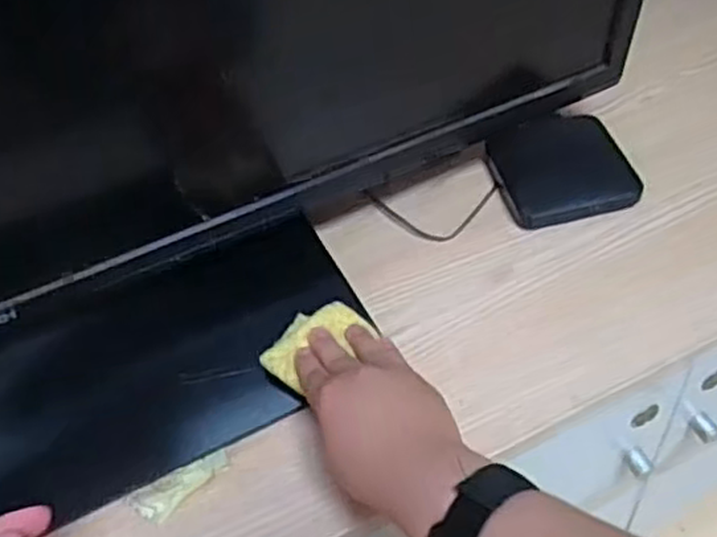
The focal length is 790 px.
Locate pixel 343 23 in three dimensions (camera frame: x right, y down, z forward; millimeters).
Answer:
(-15, -235, 761)

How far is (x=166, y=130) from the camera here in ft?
2.308

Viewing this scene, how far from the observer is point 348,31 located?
76.3cm

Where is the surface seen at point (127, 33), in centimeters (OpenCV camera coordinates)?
(-20.1, -20.4, 69.4)

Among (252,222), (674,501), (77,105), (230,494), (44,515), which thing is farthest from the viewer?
(674,501)

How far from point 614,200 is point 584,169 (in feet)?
0.130

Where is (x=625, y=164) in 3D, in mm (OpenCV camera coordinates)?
(235, -91, 694)

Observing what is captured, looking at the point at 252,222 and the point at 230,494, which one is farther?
the point at 252,222

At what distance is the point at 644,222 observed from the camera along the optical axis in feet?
2.171

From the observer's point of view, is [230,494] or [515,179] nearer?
[230,494]

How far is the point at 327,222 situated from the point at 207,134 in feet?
0.444

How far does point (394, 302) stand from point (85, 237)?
11.16 inches

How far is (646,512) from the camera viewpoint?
981mm

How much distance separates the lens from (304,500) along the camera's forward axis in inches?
21.01

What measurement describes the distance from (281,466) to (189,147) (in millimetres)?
307

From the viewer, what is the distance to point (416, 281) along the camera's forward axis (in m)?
0.648

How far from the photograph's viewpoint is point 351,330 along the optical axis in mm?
585

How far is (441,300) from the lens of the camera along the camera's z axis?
2.097 ft

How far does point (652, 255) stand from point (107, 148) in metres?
0.477

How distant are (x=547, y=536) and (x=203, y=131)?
47.9cm

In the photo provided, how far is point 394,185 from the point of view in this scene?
27.98 inches

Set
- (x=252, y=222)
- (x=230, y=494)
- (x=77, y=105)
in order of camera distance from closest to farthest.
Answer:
(x=230, y=494), (x=252, y=222), (x=77, y=105)

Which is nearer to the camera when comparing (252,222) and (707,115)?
(252,222)
